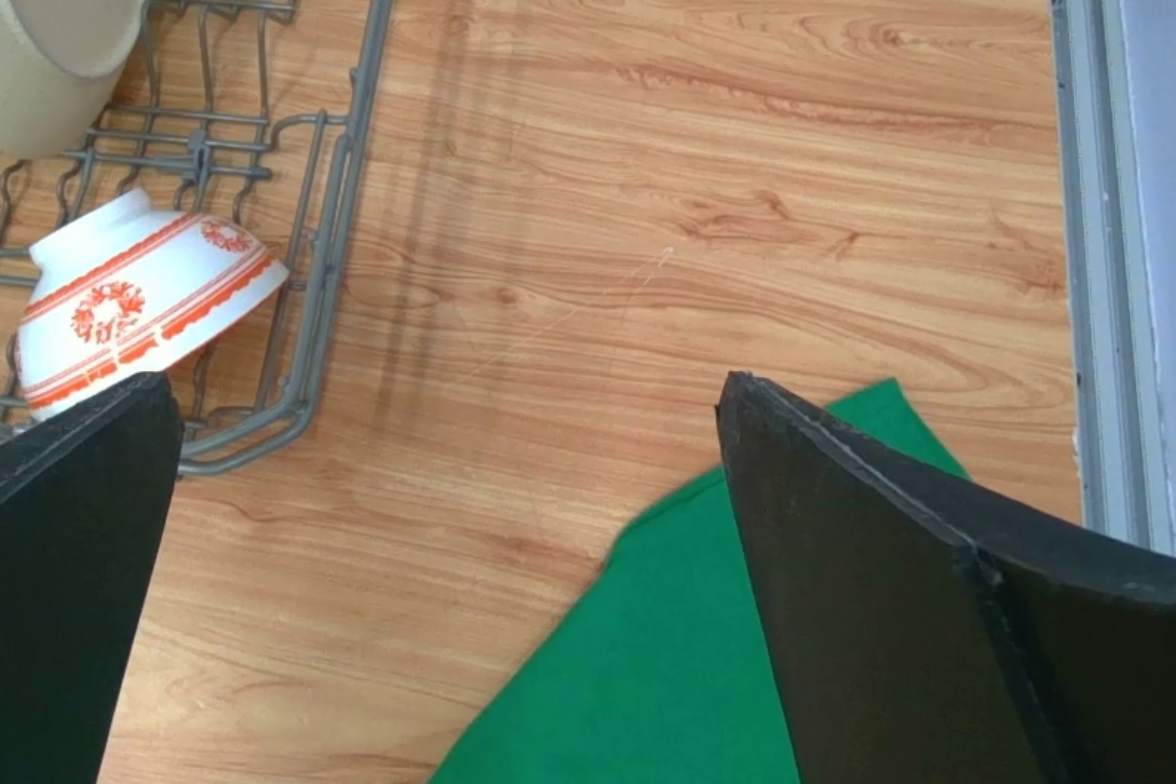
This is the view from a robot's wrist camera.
Prompt: How far should the jaws open to grab the bowl in cm? Round it. Return JSON.
Response: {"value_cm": 9}

Prompt: Compute the depth of the bowl in camera coordinates. [cm] Round it. Return JSON.
Response: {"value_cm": 33}

